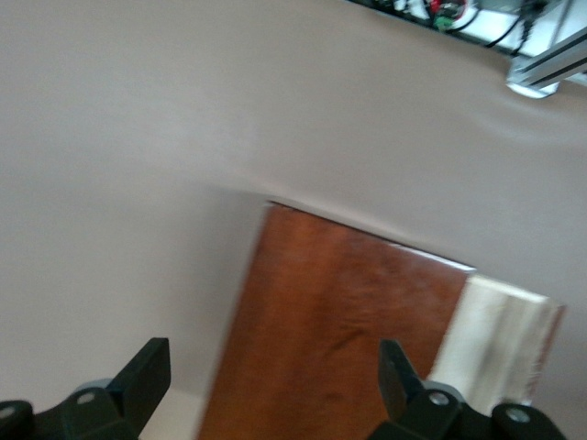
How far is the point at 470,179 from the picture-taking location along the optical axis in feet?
2.021

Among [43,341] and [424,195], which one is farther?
[43,341]

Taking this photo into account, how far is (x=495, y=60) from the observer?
0.599 metres

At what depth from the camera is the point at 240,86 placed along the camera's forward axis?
2.020 feet

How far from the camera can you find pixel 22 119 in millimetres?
634

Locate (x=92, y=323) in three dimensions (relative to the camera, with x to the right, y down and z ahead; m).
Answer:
(-0.383, 0.186, 0.661)

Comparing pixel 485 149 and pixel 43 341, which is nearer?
pixel 485 149

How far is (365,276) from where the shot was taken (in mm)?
421

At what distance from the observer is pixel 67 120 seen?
631mm

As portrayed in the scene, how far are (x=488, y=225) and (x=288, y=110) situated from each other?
404mm

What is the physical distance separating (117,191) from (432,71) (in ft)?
1.941

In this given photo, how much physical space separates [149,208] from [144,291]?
0.501 ft

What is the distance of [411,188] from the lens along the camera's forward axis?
0.620 metres

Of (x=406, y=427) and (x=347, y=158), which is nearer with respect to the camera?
(x=406, y=427)

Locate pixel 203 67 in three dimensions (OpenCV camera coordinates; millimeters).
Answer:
(-162, -273, 615)

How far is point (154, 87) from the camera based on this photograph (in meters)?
0.621

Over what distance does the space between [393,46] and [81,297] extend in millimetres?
719

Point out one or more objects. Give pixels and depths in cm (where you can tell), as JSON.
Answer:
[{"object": "box", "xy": [339, 330], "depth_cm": 42.8}, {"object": "drawer", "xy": [500, 339]}]
